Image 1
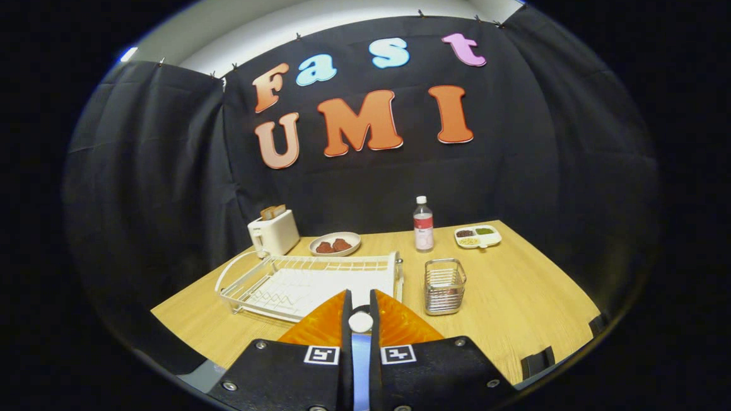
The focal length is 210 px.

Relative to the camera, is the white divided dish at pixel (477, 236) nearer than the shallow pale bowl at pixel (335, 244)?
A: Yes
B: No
A
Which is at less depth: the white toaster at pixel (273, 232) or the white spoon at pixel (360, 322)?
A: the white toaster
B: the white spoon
B
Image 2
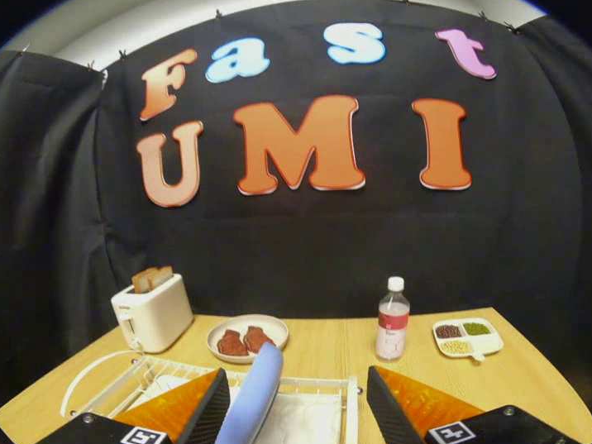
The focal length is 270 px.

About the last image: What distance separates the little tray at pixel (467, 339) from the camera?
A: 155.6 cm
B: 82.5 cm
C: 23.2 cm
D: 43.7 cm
D
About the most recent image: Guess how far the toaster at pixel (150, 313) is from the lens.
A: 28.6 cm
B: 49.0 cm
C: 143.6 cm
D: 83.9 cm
B
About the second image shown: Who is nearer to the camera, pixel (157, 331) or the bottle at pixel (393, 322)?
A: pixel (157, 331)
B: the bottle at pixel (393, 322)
B
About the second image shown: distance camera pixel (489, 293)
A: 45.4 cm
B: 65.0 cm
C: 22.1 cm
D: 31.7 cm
B
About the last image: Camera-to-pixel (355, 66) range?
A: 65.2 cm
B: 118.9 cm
A
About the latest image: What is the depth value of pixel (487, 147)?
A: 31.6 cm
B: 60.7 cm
B
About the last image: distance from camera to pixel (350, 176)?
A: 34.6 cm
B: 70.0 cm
B
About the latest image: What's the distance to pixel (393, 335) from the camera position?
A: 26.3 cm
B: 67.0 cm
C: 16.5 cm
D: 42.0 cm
D
